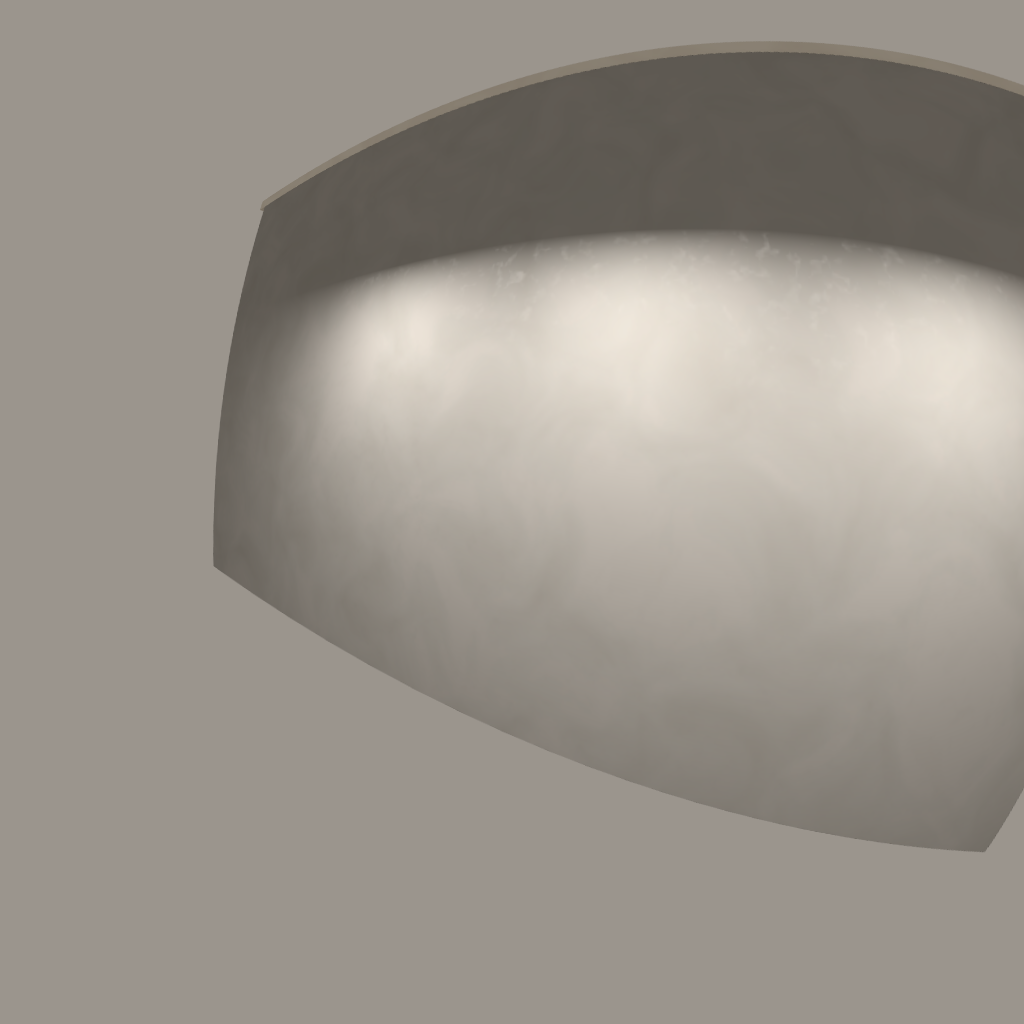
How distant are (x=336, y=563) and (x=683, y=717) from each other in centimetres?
161.0

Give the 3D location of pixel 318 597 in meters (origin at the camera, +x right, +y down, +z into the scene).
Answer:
(-0.965, 0.426, 2.141)

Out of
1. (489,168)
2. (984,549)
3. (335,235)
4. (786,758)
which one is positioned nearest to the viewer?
(984,549)

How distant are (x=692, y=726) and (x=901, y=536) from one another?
32.48 inches

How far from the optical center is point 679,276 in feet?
3.97

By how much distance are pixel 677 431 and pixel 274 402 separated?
2.15m

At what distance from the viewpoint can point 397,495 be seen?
1818 mm

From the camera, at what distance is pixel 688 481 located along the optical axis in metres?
1.24

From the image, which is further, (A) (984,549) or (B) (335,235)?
(B) (335,235)

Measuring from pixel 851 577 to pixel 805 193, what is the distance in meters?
1.14

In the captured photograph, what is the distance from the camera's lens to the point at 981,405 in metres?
0.76

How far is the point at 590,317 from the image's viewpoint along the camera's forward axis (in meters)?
1.37

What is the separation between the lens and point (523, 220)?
1476 mm

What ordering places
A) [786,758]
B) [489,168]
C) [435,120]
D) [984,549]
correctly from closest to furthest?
[984,549] → [786,758] → [489,168] → [435,120]

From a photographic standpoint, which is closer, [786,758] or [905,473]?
[905,473]

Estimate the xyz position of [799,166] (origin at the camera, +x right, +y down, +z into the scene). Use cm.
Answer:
(89.9, -108.1, 95.9)

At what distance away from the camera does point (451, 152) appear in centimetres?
164.6

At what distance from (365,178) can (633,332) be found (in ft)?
5.98

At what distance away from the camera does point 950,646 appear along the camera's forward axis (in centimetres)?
82.7

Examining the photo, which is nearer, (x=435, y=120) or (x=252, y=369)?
(x=435, y=120)

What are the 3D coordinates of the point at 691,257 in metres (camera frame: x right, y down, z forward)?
(0.545, -0.773, 1.184)

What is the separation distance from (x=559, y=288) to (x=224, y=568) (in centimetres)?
277.6

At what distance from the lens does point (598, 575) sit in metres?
1.39
